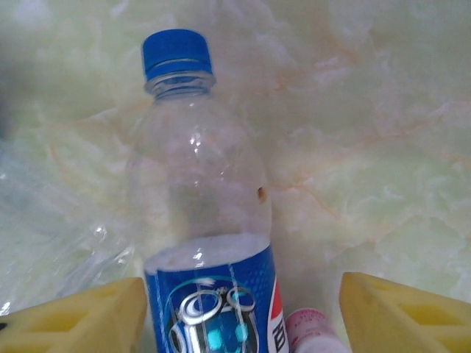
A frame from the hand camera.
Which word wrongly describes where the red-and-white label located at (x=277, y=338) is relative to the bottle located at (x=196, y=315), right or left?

left

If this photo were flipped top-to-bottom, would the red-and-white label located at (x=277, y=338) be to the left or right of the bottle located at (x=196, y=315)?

right

